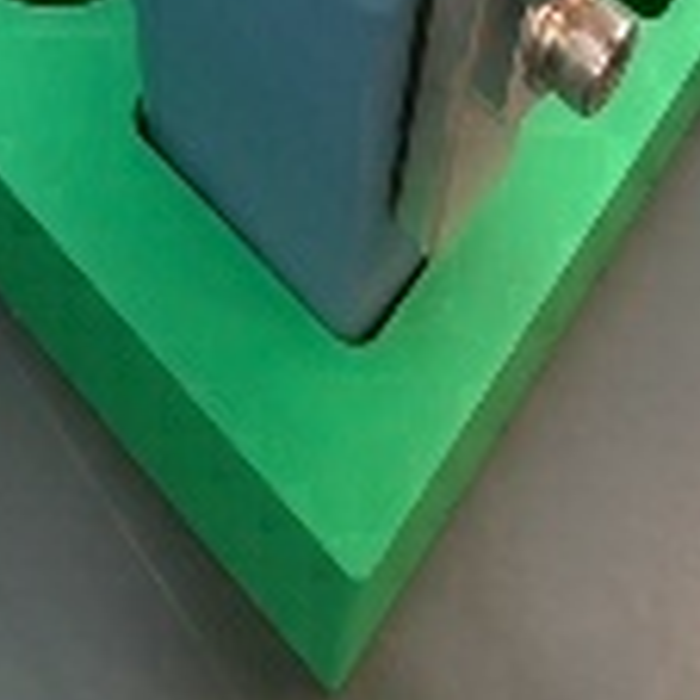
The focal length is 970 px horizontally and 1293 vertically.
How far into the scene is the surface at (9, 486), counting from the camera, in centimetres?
19.1 centimetres

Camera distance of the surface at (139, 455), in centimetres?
18.7 centimetres

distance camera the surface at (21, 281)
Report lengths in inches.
7.2 inches

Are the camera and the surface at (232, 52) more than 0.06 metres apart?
Yes

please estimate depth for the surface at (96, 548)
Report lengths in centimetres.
18.8 centimetres

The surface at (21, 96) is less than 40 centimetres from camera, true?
Yes

